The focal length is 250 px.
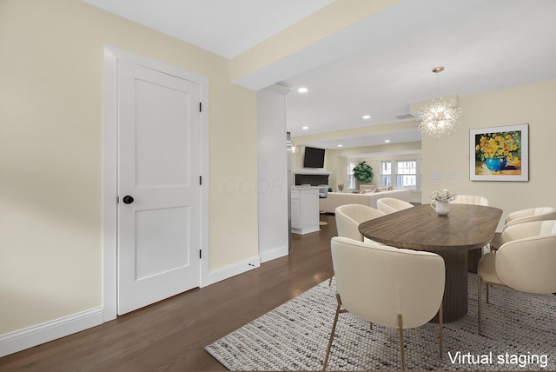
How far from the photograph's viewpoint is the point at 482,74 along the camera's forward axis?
3373 millimetres

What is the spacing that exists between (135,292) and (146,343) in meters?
0.57

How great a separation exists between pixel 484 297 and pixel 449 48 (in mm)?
2567

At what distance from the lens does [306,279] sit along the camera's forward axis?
2.72 m

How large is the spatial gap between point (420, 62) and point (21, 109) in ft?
12.7

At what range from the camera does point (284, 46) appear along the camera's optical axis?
7.42ft

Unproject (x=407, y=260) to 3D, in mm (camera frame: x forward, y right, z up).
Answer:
(1072, 561, -323)

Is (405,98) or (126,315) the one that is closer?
(126,315)

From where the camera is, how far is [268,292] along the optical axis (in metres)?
2.41

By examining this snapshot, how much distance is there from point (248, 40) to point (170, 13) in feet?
2.36

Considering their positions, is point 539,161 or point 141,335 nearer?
point 141,335

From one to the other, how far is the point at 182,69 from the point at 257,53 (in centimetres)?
77

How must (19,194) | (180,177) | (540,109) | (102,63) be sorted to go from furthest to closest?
(540,109), (180,177), (102,63), (19,194)

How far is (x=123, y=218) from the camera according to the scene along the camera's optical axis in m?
2.04

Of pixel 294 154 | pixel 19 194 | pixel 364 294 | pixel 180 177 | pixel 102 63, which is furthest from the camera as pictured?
pixel 294 154

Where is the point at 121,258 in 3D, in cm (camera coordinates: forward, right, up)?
(202, -129, -60)

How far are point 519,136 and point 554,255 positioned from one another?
3404mm

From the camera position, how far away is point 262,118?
11.3ft

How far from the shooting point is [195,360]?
4.93 feet

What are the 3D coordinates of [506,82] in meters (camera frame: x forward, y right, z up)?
(3.66, 3.40, 1.54)

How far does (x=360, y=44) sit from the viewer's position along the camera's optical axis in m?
2.05

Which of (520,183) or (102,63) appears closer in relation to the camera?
(102,63)

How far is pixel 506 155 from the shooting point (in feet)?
12.9
